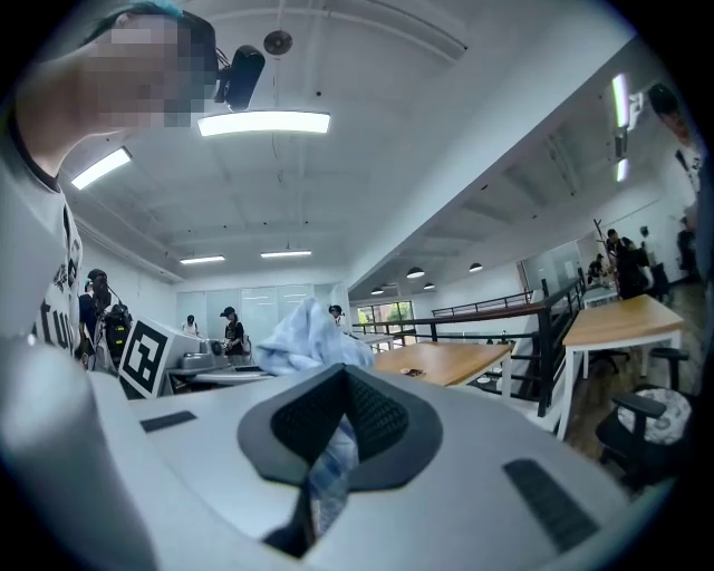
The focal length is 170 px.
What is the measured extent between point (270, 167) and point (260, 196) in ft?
2.702

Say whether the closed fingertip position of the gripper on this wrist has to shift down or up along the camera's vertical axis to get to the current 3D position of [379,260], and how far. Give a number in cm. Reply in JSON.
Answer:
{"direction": "up", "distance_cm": 53.1}

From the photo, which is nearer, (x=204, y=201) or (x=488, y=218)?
(x=204, y=201)

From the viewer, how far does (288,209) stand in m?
3.632

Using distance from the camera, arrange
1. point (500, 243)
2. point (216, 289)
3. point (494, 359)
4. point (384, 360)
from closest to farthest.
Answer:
point (494, 359)
point (384, 360)
point (216, 289)
point (500, 243)

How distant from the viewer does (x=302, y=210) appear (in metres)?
3.760

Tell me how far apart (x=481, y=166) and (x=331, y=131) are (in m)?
2.084

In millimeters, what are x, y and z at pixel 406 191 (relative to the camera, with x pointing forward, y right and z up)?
(2217, 815, 1370)

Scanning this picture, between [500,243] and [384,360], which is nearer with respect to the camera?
[384,360]

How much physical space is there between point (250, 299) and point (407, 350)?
4.576 metres

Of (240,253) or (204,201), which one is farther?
(240,253)

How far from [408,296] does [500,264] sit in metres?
3.836

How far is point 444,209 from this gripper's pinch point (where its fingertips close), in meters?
2.072

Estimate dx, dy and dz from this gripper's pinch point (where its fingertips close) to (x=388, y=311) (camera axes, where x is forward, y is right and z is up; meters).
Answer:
(6.709, 1.570, -1.060)

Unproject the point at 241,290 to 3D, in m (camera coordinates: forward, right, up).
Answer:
(4.475, -3.222, -0.168)

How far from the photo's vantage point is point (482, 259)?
556.0 centimetres

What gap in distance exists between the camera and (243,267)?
4.643 m

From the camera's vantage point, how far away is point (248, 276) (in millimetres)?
4628

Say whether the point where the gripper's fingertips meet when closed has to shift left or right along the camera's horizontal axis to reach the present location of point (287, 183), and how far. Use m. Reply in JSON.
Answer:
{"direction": "left", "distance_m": 1.229}

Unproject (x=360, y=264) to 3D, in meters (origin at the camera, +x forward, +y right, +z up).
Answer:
(4.308, 0.257, 0.515)

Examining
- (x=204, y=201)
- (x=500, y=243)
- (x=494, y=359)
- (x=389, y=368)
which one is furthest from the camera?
(x=500, y=243)

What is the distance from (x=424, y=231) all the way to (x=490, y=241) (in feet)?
17.401

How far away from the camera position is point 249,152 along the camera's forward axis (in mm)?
2013

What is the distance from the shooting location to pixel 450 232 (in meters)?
5.312

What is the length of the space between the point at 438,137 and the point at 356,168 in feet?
5.522

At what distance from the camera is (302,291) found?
4.998 meters

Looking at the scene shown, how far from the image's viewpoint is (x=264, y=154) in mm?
2141
